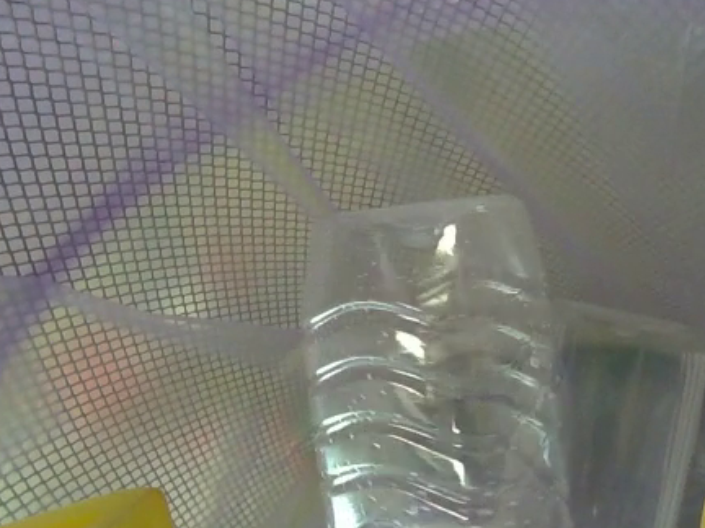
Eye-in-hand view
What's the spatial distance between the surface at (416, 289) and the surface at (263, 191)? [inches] 1.9 in
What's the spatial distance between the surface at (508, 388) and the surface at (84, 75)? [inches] 4.6 in
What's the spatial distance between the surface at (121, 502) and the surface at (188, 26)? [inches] 3.6 in
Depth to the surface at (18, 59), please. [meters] 0.131 m
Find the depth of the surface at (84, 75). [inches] 5.3 in
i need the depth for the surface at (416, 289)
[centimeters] 15.4 cm
